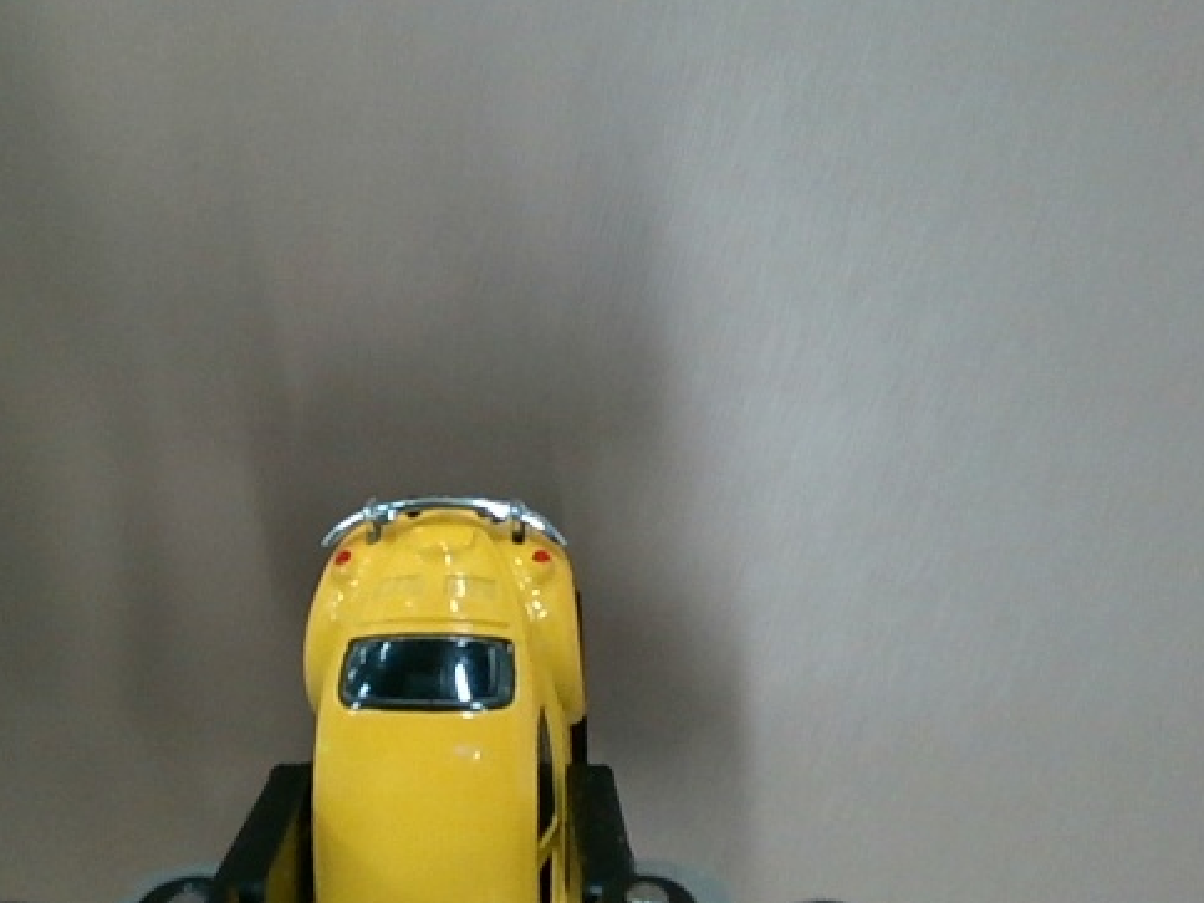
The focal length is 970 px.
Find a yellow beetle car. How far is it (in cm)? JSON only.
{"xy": [446, 690], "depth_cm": 14.4}
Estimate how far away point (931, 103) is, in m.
0.168
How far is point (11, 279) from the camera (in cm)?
18.5
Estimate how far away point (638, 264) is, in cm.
17.5
